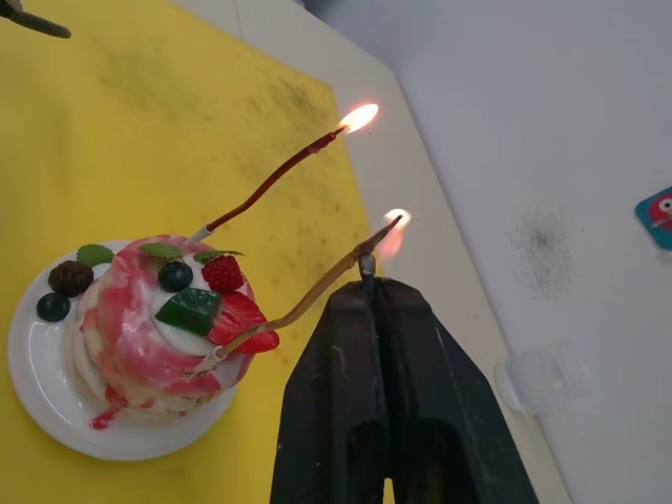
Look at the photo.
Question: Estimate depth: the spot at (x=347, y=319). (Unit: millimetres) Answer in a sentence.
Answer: The distance between the lens and the spot at (x=347, y=319) is 76 mm.

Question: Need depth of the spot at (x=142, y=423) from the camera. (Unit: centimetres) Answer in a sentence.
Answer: The range from the camera to the spot at (x=142, y=423) is 20.4 cm.

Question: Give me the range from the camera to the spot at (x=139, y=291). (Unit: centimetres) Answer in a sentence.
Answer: The spot at (x=139, y=291) lies at roughly 18.2 cm from the camera.

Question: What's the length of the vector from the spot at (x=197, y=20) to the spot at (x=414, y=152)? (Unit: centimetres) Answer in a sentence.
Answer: The distance separating the spot at (x=197, y=20) and the spot at (x=414, y=152) is roughly 41.2 cm.

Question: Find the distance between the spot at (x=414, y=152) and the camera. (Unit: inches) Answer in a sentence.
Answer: From where the picture was taken, the spot at (x=414, y=152) is about 28.6 in away.

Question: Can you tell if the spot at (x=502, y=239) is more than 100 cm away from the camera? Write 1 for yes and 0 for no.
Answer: 0

